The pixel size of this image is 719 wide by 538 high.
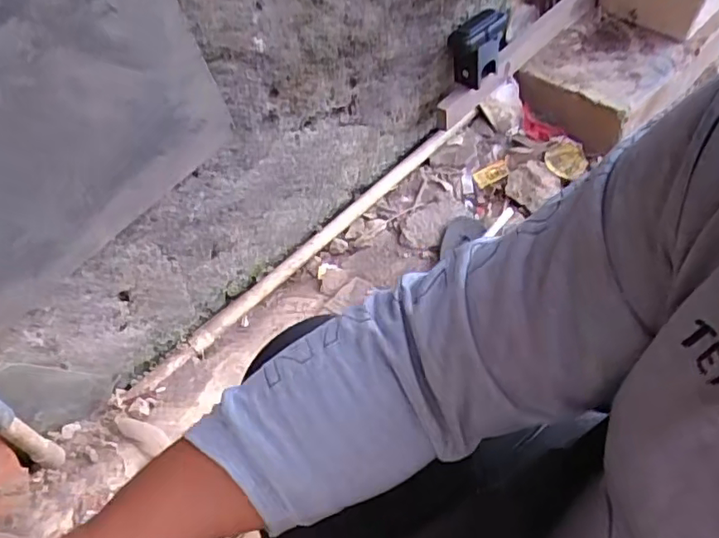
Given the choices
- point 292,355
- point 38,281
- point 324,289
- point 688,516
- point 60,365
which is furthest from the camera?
point 324,289

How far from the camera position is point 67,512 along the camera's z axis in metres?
0.785

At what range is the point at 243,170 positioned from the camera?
87.0cm

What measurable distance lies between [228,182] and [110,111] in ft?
0.726

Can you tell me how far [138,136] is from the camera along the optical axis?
0.702 metres

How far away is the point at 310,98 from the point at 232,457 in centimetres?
67.5

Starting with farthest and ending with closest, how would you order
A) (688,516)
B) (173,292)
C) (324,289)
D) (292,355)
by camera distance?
(324,289), (173,292), (292,355), (688,516)

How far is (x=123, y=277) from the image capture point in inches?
31.60

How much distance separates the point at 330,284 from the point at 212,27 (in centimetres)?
43.7

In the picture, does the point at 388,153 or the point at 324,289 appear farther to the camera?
the point at 388,153

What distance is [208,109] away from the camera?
0.767m

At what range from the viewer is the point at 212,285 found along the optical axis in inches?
36.73

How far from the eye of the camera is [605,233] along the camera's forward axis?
11.50 inches

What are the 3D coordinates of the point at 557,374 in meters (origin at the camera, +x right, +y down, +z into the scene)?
(0.102, 0.054, 0.306)

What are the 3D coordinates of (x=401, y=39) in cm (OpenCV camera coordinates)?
(7.1, -38.8, 105.1)

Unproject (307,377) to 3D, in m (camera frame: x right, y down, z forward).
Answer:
(-0.031, 0.065, 0.353)

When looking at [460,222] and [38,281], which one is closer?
[38,281]

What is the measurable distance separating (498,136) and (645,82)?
0.281m

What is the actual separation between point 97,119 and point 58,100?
1.89 inches

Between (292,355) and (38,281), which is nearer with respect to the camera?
(292,355)

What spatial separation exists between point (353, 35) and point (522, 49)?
0.465 meters

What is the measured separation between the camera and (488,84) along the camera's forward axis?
1.161m

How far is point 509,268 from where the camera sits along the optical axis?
0.330 m
